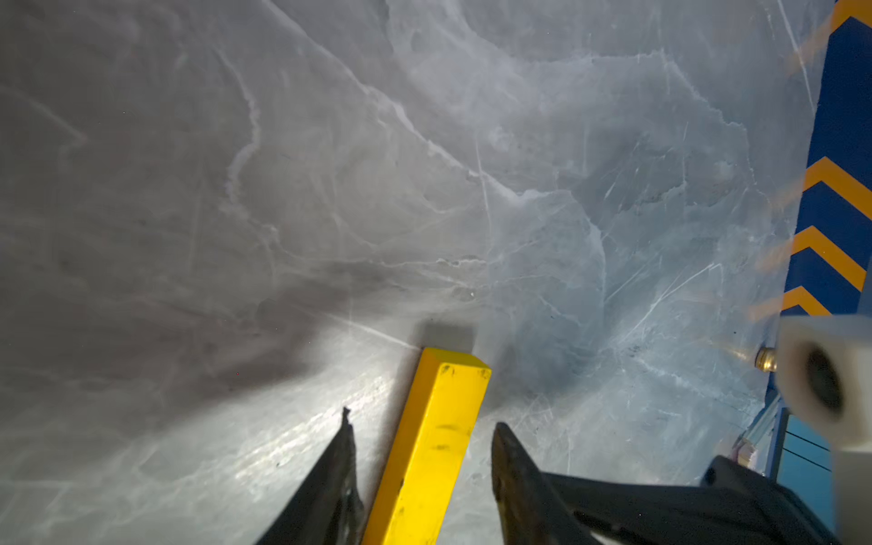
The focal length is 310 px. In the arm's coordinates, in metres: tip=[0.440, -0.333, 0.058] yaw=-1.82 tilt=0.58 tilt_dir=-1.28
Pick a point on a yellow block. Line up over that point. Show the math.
Yellow block: pixel (446, 396)
Going straight down, the gripper lands at: (383, 382)
Error right in the image ~ 0.022 m
Error up in the image ~ -0.004 m
Image right, in the arm's axes = (cos(yaw), sin(yaw)) = (cos(-1.82), sin(-1.82)) = (-0.247, -0.969)
Image up, in the arm's axes = (-sin(yaw), cos(yaw)) = (0.969, -0.247)
Move = error right * image right + error up * image up = 0.022 * (-0.247, -0.969) + (-0.004) * (0.969, -0.247) = (-0.009, -0.020) m
Target = tip + move = (0.440, -0.333) + (-0.009, -0.020) = (0.431, -0.353) m
Length of the move = sqrt((-0.009)**2 + (-0.020)**2) = 0.022 m
Already lined up (within 0.02 m)? 0.022 >= 0.02, so no
